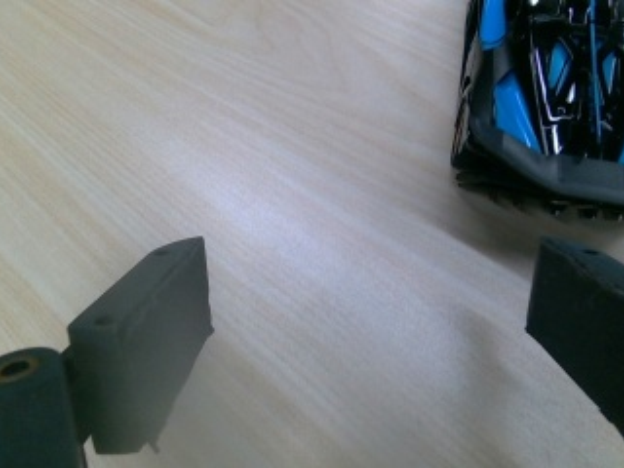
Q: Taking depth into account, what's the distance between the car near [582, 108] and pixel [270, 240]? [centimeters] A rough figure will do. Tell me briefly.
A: Best guess: 10 centimeters.
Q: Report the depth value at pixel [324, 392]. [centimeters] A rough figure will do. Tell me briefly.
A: Around 12 centimeters.
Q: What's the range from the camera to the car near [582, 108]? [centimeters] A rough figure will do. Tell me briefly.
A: It's 12 centimeters away.
